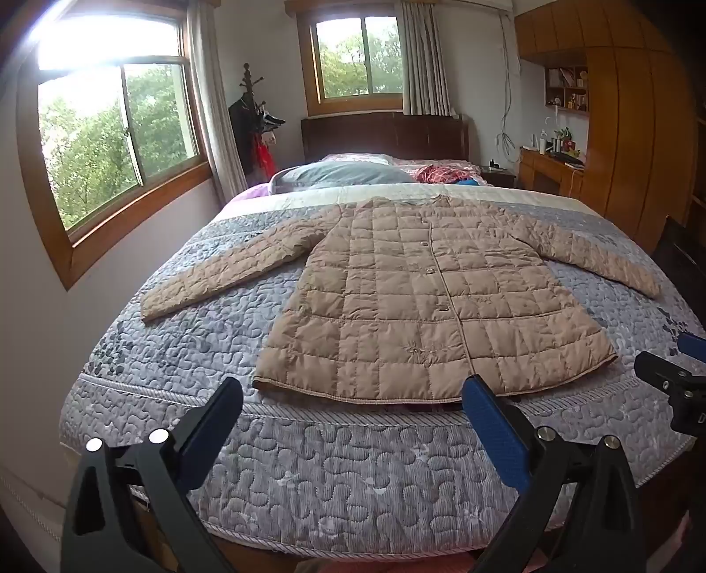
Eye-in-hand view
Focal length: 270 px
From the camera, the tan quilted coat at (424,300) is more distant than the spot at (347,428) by 11.8 centimetres.
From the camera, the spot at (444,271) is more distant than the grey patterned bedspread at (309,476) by 21.3 centimetres.
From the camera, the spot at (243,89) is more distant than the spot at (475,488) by 163.9 centimetres.
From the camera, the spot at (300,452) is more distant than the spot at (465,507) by 7.2 centimetres.
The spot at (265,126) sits 200.1 centimetres from the camera.
